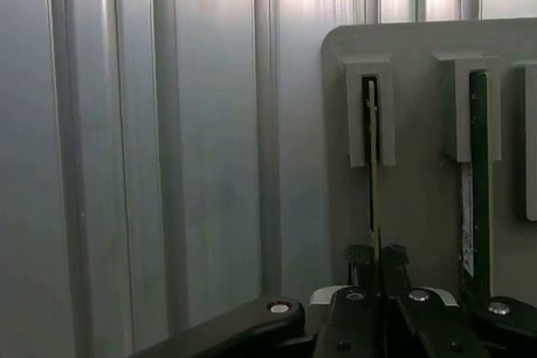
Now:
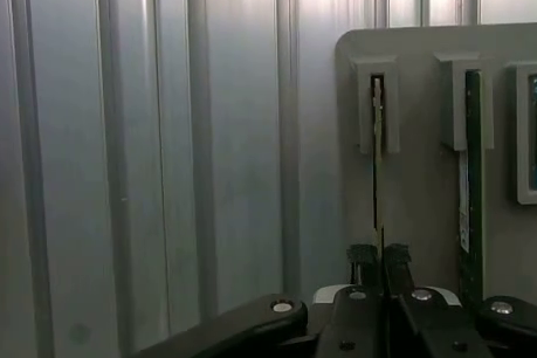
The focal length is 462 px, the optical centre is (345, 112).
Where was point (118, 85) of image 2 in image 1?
[74, 87]
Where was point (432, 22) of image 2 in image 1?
[428, 18]
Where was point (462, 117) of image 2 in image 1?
[465, 123]
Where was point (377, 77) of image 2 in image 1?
[369, 79]
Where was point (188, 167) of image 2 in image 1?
[155, 180]
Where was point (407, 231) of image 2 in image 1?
hidden
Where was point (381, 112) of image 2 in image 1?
[373, 118]
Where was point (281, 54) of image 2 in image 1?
[259, 52]
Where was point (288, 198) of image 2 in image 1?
[268, 214]
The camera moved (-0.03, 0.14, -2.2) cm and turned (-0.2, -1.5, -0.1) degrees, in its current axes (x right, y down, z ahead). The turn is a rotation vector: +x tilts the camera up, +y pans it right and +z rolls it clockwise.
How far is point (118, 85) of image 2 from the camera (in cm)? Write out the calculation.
Match in image 1: (74, 87)
Lens distortion: small
Without the rotation = (74, 87) rotated by (0.2, 1.5, 0.1) degrees = (90, 85)
Shift in x = 90 - 118 = -28 px
Pixels from centre = 90 - 345 = -255 px
Depth = (focal length · move right - pixels from centre · move ahead) / shift = (462 · (-0.03) - (-255) · (-2.2)) / (-28) = (-13.86 - 561) / (-28) = -574.86 / (-28) = 20.5 cm
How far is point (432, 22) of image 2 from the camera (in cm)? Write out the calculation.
Match in image 1: (428, 18)
Lens distortion: small
Without the rotation = (428, 18) rotated by (0.2, 1.5, 0.1) degrees = (441, 16)
Shift in x = 441 - 432 = 9 px, too small to triangulate
Depth by eye ≈ 19.8 cm
